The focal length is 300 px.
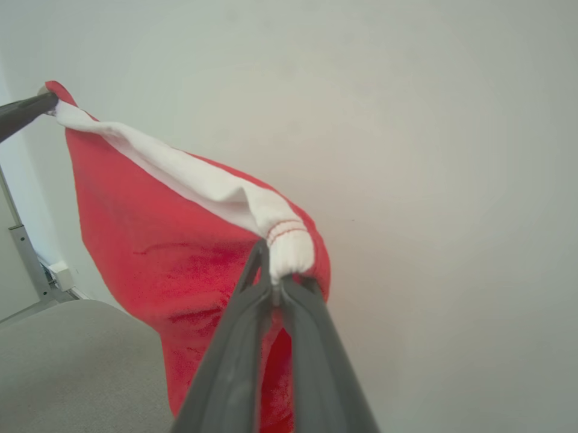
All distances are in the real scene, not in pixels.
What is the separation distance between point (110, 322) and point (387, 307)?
521mm

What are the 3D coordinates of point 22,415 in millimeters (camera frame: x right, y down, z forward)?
(-348, 259, 350)

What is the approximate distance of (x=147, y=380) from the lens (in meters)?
0.414

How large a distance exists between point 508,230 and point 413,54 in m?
0.187

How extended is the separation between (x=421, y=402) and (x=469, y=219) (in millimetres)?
247

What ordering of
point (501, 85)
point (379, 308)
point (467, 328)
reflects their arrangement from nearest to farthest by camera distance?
point (501, 85), point (467, 328), point (379, 308)

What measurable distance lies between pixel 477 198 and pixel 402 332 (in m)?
0.183

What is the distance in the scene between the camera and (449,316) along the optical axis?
323mm

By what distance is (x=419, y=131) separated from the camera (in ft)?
0.987

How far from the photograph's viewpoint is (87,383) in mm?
404

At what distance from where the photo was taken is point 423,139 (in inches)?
11.87

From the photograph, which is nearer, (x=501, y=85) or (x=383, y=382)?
(x=501, y=85)

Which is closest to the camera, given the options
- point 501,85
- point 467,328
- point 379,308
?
point 501,85

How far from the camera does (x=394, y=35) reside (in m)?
0.289

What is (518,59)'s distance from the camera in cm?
24.7

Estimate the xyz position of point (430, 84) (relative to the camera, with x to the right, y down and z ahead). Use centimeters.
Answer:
(13.2, -12.3, 28.5)

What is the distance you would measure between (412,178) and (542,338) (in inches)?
7.90

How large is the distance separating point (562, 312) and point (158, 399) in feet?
1.562

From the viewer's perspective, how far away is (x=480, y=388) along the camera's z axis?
1.033ft

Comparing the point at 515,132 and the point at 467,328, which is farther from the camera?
the point at 467,328

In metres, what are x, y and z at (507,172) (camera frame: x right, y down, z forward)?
(0.197, -0.039, 0.269)

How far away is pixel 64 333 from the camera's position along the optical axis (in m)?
0.526

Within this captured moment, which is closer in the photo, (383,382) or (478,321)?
(478,321)
